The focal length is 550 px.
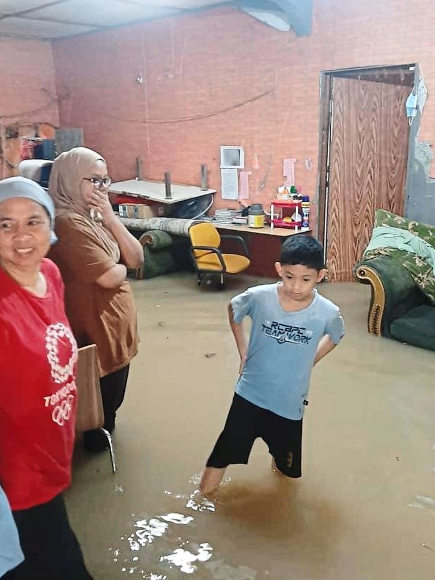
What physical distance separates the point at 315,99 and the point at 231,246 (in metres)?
1.92

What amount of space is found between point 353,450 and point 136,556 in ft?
4.12

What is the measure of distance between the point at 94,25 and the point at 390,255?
4973mm

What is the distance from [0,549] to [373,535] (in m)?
1.62

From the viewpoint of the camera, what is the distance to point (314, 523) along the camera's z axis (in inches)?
90.8

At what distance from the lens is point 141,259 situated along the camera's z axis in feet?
8.47

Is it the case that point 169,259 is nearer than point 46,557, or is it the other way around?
point 46,557

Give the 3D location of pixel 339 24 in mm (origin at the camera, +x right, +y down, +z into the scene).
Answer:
(1158, -2530, 5220)

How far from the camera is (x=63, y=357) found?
1.52 meters

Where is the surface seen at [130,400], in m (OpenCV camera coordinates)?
(-0.54, 0.69, 3.40)

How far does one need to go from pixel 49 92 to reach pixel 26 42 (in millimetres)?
734

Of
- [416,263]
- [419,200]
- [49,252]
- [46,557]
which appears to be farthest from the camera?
[419,200]

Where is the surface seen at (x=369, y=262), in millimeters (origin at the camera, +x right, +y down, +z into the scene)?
(1176, -212, 4255)

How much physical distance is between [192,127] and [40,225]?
5402 millimetres

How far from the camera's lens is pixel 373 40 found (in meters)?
5.05

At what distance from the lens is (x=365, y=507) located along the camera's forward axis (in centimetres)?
241

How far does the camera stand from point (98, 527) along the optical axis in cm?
229

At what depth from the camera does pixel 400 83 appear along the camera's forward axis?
5788 millimetres

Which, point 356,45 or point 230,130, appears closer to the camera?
point 356,45

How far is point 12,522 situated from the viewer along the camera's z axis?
3.91 feet

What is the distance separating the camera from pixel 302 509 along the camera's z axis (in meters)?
2.39

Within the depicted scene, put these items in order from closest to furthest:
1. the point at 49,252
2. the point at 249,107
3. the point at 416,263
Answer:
the point at 49,252
the point at 416,263
the point at 249,107

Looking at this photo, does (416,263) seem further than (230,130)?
No
